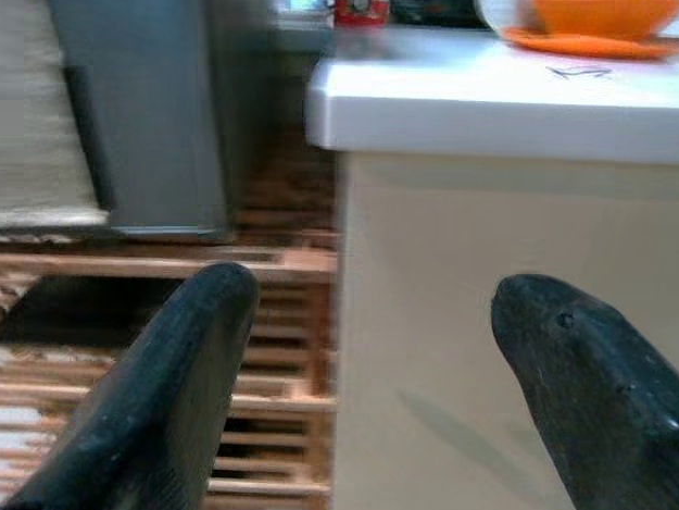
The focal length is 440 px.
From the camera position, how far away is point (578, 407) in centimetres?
7.2

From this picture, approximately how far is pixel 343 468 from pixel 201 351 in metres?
0.518

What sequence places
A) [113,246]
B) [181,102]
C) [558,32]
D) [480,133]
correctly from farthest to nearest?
[558,32]
[113,246]
[181,102]
[480,133]

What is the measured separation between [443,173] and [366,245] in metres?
0.084

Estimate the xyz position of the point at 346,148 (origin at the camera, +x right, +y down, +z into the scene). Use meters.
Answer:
(0.005, -0.074, 0.304)

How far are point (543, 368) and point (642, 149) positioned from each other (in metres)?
0.289

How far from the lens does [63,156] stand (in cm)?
37.6

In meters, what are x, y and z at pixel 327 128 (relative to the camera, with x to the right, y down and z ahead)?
(-0.008, -0.085, 0.297)

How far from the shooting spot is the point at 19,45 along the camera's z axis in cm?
33.2

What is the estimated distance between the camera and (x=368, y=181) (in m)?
0.324

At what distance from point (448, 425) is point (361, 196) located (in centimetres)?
28.4

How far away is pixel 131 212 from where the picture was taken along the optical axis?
1.334 feet

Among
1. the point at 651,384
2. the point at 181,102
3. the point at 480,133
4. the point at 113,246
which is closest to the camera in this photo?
the point at 651,384

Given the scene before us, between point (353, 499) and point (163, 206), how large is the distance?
43.7 centimetres

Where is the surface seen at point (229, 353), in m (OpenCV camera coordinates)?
(-0.021, 0.019, 0.085)

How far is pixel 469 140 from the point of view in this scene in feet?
0.978

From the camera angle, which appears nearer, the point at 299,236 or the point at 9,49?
the point at 9,49

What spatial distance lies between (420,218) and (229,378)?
10.76 inches

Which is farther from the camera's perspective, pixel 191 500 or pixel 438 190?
pixel 438 190

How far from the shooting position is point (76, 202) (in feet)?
1.306

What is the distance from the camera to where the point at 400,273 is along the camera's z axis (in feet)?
1.216

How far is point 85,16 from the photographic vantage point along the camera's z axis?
325 mm

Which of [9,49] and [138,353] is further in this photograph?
[9,49]
